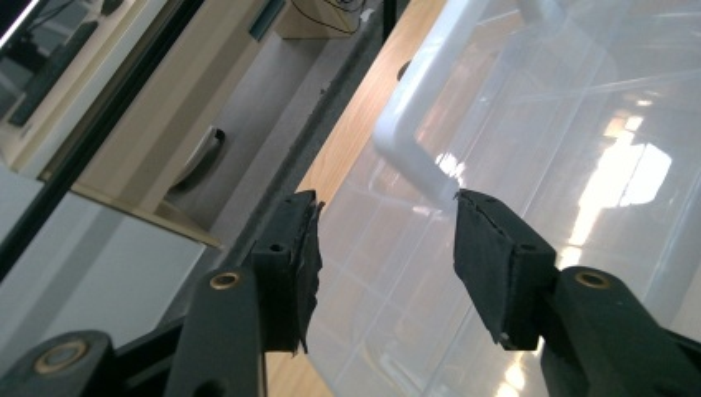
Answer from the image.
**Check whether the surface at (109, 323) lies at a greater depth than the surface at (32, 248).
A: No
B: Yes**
B

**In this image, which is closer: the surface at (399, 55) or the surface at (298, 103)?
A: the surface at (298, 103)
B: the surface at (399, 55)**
B

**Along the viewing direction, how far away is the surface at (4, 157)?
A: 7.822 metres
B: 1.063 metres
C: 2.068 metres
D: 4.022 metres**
B

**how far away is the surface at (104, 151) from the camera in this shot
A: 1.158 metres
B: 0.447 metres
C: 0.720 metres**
A

